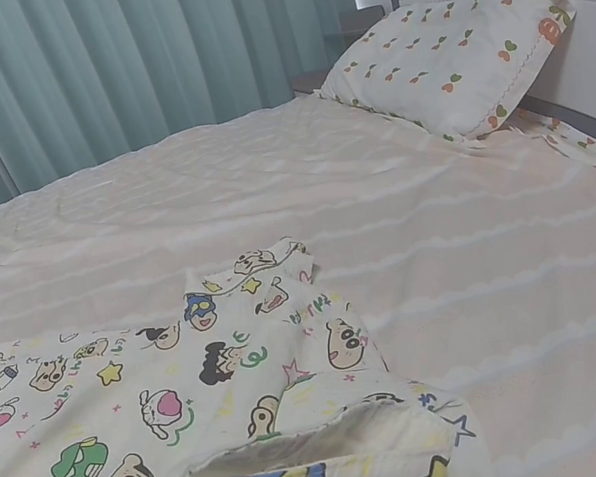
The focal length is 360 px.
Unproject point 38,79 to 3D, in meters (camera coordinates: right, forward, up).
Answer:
(-0.985, 1.165, 0.714)

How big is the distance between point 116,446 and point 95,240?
0.407 meters

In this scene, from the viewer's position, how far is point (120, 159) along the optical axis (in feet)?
3.627

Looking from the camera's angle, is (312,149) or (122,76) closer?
(312,149)

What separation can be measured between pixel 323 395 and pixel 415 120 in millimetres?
653

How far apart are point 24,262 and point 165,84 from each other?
3.516ft

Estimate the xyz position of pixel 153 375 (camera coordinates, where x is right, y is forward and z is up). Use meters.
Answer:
(-0.122, 0.281, -0.120)

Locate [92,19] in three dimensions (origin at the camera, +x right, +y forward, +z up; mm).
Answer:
(-713, 1160, 906)

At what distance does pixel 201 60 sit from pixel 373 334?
1.411 meters

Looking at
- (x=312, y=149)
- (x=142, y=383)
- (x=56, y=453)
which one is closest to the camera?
(x=56, y=453)

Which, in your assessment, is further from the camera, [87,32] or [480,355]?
[87,32]

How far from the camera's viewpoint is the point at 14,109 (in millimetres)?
1165

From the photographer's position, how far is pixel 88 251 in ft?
1.715

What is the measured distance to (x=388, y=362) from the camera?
281 mm

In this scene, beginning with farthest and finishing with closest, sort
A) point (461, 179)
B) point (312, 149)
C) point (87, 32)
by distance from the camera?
point (87, 32)
point (312, 149)
point (461, 179)

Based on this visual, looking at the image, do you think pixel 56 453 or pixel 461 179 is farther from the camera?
pixel 461 179

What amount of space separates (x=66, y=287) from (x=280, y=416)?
0.389 meters

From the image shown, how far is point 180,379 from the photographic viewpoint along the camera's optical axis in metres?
0.275

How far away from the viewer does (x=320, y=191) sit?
56.0 centimetres

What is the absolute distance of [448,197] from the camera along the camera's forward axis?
1.588 ft

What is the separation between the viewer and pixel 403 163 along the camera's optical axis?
595 mm

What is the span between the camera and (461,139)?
0.650 metres

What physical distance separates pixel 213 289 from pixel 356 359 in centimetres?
17.4
